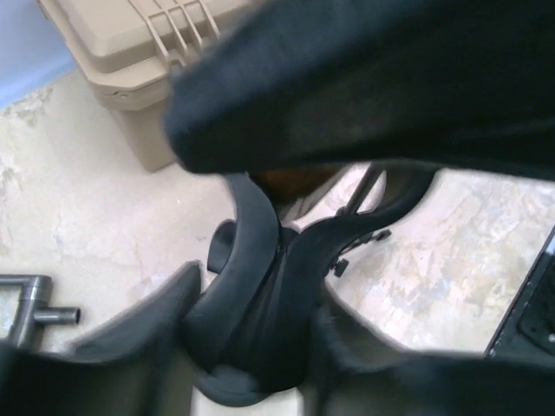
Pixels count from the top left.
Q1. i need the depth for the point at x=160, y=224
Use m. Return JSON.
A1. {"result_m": 0.47}

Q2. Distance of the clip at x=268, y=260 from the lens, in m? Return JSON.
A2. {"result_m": 0.10}

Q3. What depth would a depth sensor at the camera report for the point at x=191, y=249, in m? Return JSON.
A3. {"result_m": 0.46}

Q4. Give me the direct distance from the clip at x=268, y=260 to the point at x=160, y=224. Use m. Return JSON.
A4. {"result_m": 0.40}

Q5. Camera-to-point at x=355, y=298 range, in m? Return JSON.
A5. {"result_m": 0.45}

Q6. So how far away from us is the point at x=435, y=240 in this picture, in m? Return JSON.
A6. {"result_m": 0.50}

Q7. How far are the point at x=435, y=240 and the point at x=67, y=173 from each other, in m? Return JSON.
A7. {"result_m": 0.50}

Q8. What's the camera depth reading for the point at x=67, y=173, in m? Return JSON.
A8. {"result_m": 0.49}

